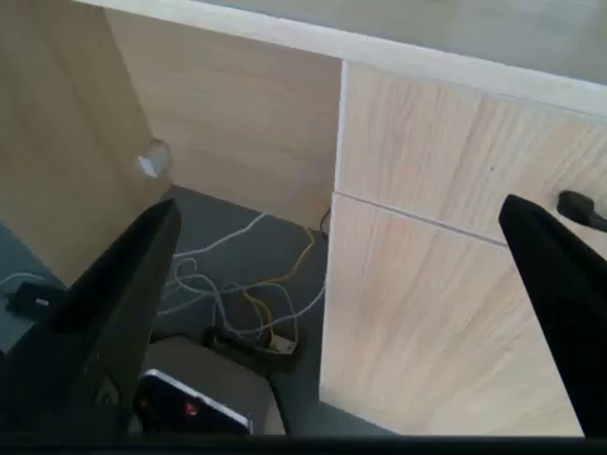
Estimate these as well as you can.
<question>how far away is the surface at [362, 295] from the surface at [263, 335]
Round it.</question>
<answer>About 74 centimetres, straight-line.</answer>
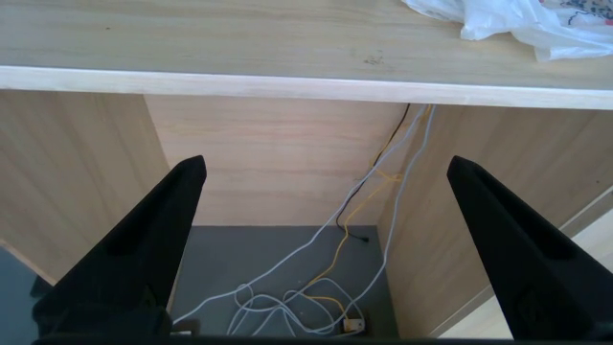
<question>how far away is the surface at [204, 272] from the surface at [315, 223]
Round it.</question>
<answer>About 46 centimetres, straight-line.</answer>
